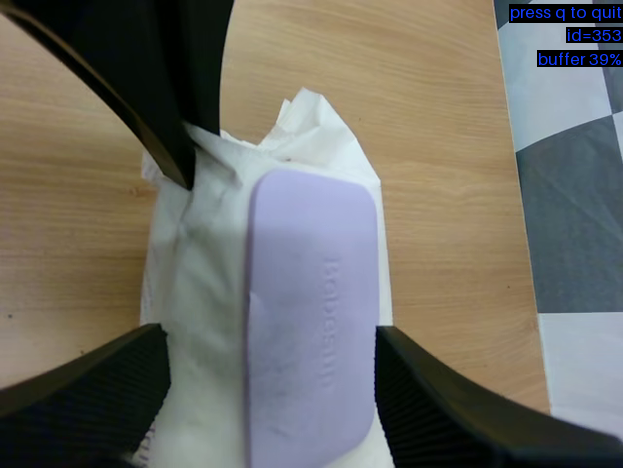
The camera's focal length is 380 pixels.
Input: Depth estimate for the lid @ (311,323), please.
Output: Its depth is about 0.138 m.
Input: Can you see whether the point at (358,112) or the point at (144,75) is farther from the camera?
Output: Probably the point at (358,112).
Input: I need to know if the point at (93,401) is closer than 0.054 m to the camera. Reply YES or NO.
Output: NO
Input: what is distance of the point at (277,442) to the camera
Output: Roughly 0.129 m.
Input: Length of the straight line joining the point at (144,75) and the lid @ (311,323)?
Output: Roughly 0.095 m.
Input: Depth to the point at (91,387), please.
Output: It's about 0.075 m away.
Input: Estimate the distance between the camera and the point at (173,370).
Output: Approximately 0.130 m.
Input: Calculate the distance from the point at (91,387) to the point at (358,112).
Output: approx 0.252 m
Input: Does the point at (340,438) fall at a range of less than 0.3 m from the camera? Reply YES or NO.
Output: YES
